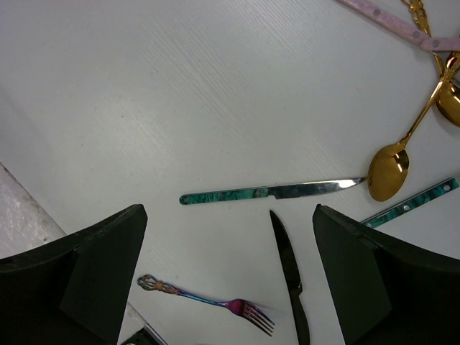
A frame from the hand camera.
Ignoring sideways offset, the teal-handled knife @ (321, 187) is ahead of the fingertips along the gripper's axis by 5.1 inches.
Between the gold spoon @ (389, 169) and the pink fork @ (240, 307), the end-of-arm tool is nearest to the gold spoon.
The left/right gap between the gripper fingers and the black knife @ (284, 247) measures 2.9 inches right.
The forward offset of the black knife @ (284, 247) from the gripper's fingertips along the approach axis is 3.3 inches.
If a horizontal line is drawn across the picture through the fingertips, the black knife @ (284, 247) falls below it.
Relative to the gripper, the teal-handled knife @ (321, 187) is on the right.
